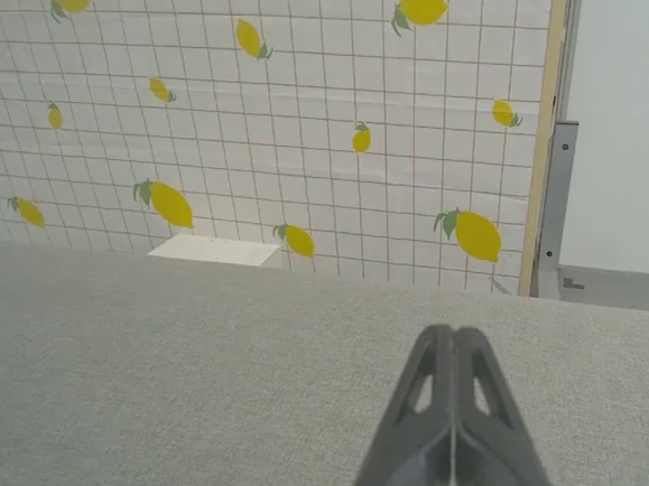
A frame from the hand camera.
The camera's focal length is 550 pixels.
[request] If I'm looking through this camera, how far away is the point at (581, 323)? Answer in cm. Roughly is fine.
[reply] 41 cm
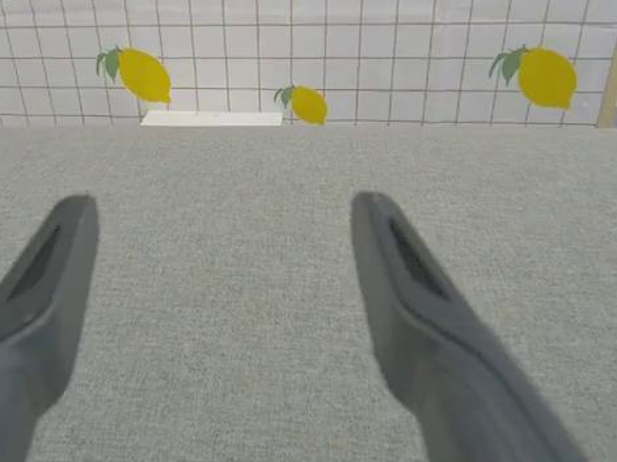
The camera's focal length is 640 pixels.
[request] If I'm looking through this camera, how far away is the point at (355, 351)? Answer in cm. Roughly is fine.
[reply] 29 cm
